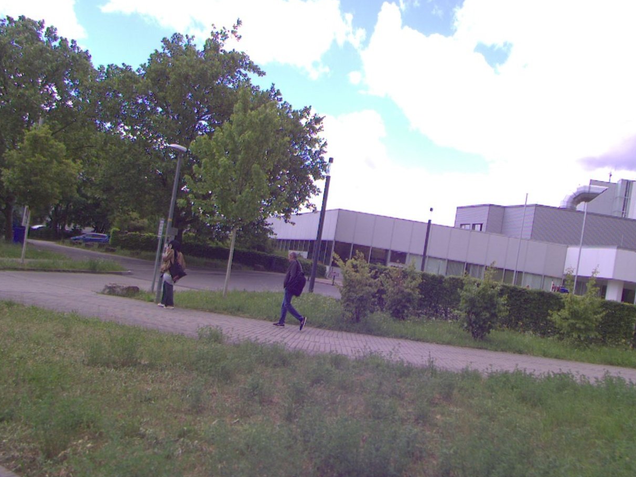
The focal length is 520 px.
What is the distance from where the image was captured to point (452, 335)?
45.0ft

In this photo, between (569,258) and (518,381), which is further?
(569,258)

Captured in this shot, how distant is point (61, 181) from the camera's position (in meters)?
21.4

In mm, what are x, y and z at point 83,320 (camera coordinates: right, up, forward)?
(-3916, -1351, 9164)

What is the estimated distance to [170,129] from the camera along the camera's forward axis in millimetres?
28148

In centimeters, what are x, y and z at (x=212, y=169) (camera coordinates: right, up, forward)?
(-312, 198, 1621)

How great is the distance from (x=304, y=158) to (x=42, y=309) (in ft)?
92.9

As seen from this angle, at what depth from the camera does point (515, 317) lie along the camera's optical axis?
55.9ft

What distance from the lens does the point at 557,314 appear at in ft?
47.4

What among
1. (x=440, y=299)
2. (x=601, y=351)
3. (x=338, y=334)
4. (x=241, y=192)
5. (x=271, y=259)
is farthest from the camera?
(x=271, y=259)

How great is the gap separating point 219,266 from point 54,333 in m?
27.8

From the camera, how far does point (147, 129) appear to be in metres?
30.4

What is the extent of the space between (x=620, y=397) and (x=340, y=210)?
127 ft

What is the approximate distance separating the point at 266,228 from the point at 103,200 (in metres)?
12.1

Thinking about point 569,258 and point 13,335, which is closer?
point 13,335

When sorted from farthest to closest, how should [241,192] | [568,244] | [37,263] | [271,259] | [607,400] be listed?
1. [568,244]
2. [271,259]
3. [37,263]
4. [241,192]
5. [607,400]

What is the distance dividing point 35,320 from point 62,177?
1376 centimetres

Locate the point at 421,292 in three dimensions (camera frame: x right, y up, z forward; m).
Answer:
(3.62, -1.81, 17.55)

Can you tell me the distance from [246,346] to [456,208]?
169ft

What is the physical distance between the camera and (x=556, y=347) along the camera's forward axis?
13.5 meters

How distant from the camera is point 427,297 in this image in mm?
17668

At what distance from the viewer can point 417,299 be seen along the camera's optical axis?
15453 mm

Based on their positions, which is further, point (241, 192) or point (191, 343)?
point (241, 192)
